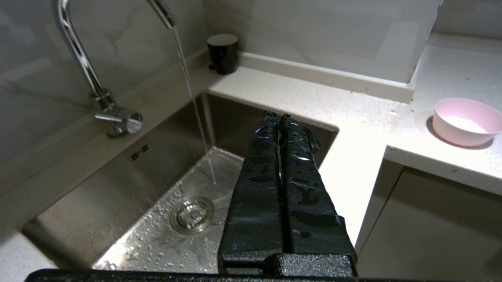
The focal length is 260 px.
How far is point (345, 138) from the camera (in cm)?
54.8
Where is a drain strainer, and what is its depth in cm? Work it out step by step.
Position in the image: (192, 214)
Opposite edges: (170, 215), (213, 215)
Apparent size = 213 − 170 = 43 px
Physical size ≈ 11.3 cm
Depth = focal length × physical size / apparent size = 260 × 11.3 / 43 = 68.3 cm
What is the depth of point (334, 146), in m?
0.531
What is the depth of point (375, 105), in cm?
63.1
